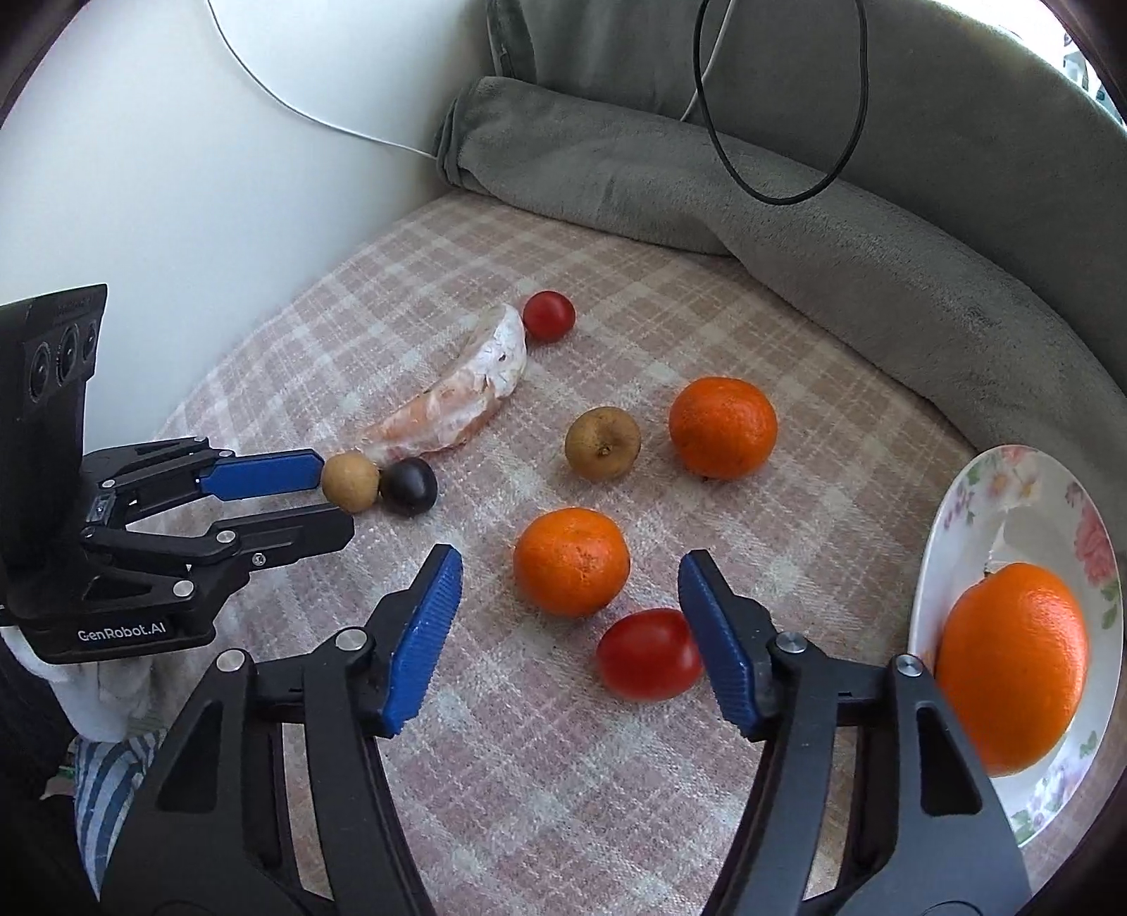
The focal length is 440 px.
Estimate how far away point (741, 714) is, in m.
0.06
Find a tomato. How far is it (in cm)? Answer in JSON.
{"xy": [647, 657], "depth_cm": 11.0}
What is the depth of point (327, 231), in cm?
29.1
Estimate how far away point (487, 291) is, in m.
0.24
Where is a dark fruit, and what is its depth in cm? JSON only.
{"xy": [408, 485], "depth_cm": 16.4}
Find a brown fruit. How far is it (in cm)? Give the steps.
Position in the image: (604, 440)
Opposite edges: (565, 444), (640, 444)
Size in pixels = 640 - 565 = 75 px
Actual size ~ 2.7 cm
Depth = focal length * actual size / size in pixels = 440 * 2.7 / 75 = 15.8 cm
